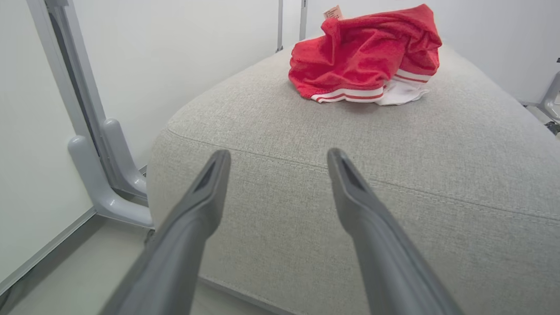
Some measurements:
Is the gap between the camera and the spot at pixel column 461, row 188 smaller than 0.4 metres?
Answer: Yes
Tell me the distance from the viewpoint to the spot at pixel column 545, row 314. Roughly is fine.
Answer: Approx. 0.22 metres
